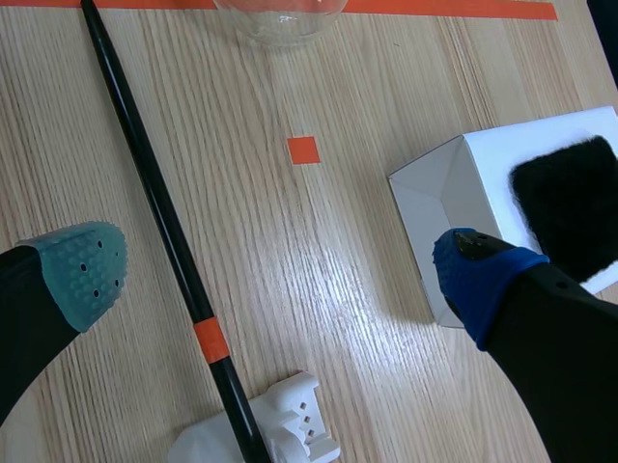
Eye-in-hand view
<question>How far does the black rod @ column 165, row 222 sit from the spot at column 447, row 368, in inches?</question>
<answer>8.4 inches</answer>
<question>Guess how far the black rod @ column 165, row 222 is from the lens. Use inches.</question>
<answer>7.8 inches</answer>
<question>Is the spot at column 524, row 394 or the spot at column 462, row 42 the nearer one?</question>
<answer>The spot at column 524, row 394</answer>
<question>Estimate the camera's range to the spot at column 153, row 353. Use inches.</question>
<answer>7.9 inches</answer>
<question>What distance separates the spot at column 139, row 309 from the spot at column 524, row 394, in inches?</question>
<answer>7.3 inches</answer>
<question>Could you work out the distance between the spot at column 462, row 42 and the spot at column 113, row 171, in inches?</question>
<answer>11.9 inches</answer>
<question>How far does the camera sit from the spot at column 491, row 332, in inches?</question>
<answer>3.5 inches</answer>
